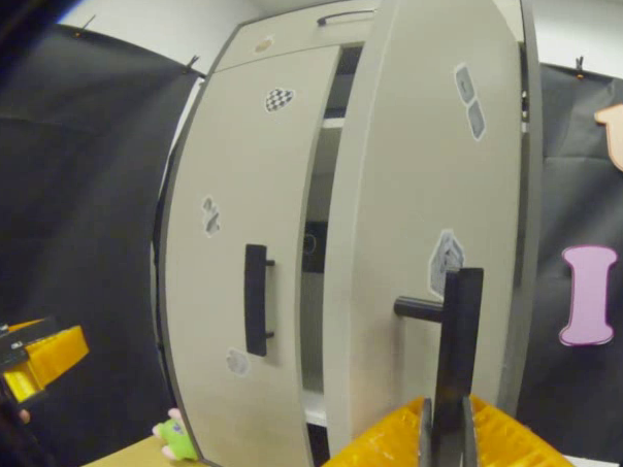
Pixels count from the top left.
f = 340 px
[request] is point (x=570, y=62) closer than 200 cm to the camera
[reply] Yep.
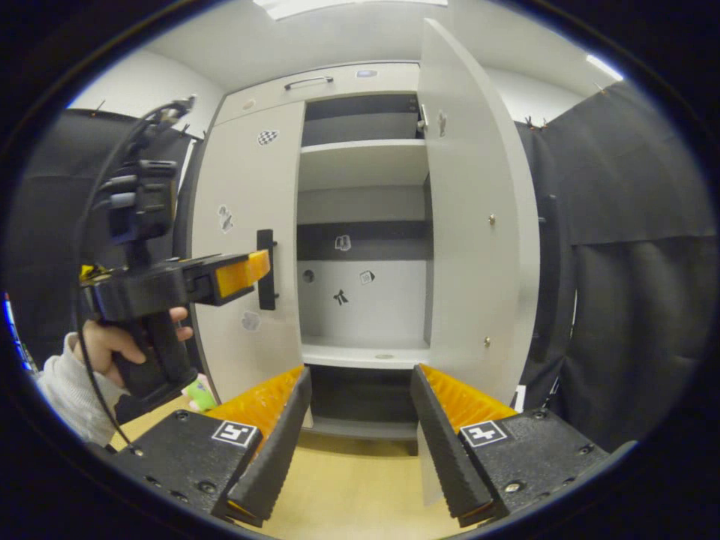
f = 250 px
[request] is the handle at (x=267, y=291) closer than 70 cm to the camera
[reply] Yep.
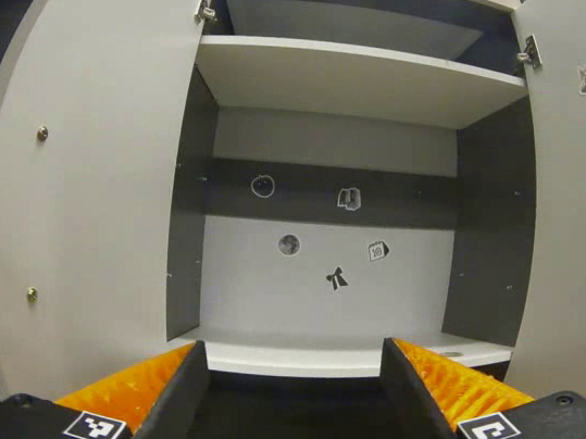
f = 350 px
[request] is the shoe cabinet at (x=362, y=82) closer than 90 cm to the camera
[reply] Yep.
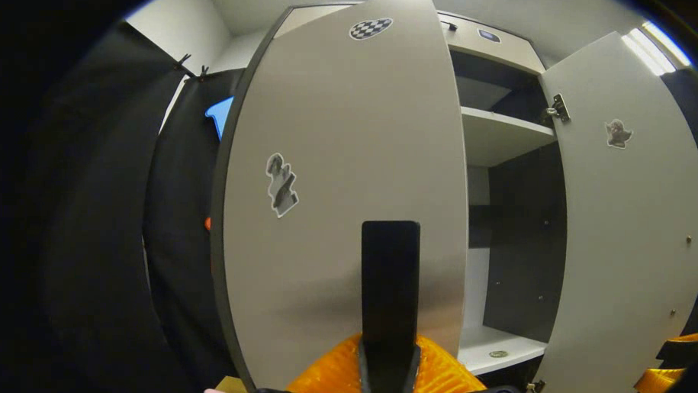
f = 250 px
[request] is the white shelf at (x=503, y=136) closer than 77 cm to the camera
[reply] Yep.
